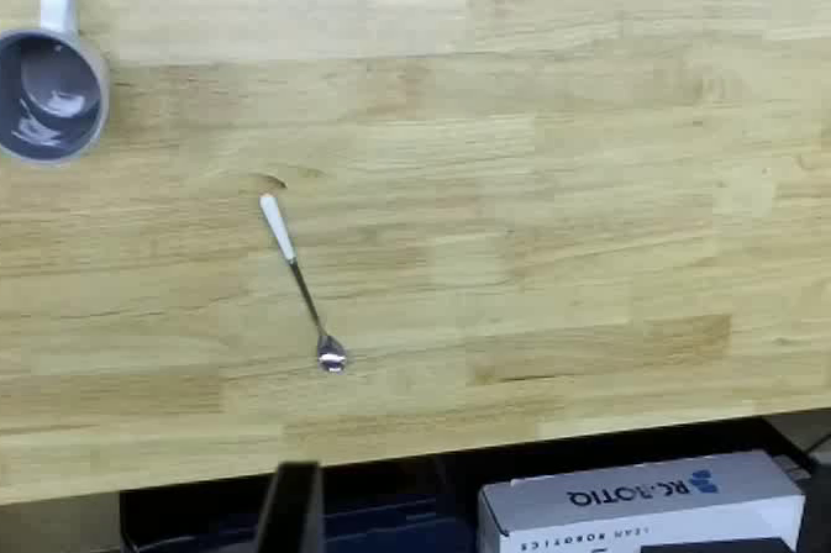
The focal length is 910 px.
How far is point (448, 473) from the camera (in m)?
1.302
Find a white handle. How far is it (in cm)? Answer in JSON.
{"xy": [267, 201], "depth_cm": 76.3}
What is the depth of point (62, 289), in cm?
76.4
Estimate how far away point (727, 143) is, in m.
0.826
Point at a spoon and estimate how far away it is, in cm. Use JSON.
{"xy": [332, 356], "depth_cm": 82.6}
